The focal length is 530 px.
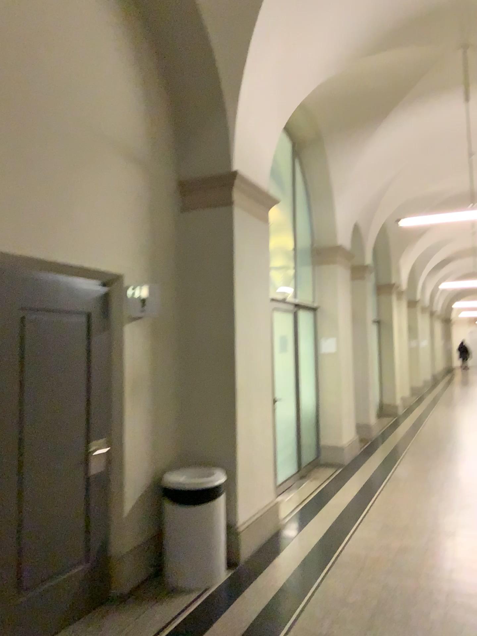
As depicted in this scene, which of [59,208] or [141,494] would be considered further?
[141,494]

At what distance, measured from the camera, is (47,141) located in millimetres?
3074

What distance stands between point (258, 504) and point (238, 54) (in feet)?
12.4

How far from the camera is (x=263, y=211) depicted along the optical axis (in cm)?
488

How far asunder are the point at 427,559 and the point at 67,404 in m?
2.98

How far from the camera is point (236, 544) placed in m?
4.13

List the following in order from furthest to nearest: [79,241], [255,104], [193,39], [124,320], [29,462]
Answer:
[255,104], [193,39], [124,320], [79,241], [29,462]

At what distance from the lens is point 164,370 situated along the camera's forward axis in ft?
13.7

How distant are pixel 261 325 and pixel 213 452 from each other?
1188 millimetres

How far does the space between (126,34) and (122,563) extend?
3.70 m

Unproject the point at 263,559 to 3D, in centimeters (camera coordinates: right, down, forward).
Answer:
(21, 199, 425)

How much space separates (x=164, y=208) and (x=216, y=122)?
0.81m

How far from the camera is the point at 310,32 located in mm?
4500

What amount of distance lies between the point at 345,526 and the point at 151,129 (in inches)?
153

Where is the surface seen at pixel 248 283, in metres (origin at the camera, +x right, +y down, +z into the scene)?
(0.09, -0.24, 4.51)

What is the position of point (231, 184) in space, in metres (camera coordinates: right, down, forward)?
(-0.05, -1.04, 4.34)

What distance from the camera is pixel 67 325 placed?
329cm

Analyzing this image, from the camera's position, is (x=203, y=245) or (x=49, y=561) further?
(x=203, y=245)

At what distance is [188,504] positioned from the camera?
143 inches

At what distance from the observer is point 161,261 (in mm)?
4246

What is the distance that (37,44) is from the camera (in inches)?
119

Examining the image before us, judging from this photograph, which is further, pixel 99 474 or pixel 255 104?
pixel 255 104

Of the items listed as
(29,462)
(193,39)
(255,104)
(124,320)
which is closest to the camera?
(29,462)
